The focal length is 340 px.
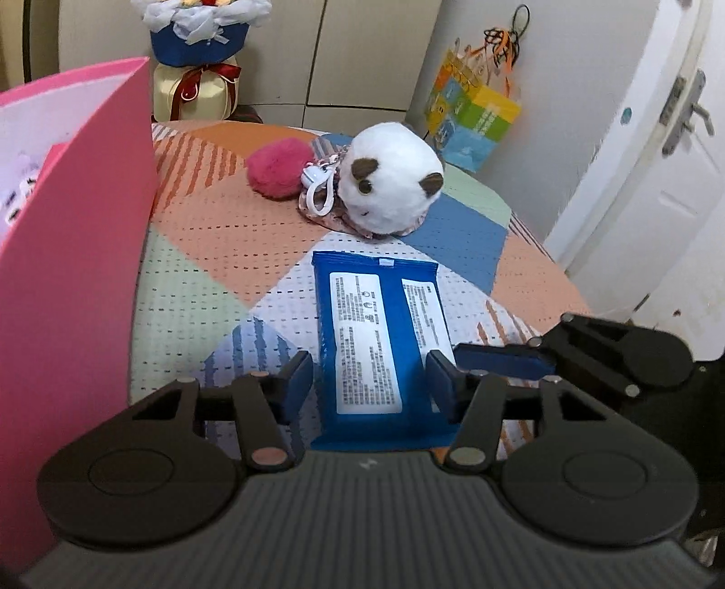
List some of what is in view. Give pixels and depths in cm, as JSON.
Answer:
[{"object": "tall pink box", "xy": [86, 272], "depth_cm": 9.9}, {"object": "white plush animal", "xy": [390, 190], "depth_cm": 19.9}, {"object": "blue wipes pack", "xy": [376, 326], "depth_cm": 17.5}, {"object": "red pompom", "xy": [277, 170], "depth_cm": 24.5}]

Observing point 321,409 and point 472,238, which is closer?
point 321,409

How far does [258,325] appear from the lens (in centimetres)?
18.1

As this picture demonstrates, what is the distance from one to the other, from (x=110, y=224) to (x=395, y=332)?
0.511ft

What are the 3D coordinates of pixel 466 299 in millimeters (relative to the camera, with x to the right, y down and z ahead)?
(71, 14, 234)

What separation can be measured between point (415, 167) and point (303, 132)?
247 millimetres

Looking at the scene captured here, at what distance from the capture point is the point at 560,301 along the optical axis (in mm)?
270

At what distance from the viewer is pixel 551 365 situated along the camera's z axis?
14.9cm

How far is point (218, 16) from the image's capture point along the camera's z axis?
0.402m

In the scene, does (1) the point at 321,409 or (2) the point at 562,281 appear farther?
(2) the point at 562,281

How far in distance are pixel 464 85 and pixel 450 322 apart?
61.9 cm

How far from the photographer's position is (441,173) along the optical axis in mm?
213

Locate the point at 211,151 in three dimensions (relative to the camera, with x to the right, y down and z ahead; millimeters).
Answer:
(-156, -129, 299)

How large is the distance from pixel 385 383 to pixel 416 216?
118mm

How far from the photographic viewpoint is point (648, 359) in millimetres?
118

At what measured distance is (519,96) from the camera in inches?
24.15

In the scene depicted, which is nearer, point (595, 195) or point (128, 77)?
point (128, 77)

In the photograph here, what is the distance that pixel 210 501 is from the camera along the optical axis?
4.5cm
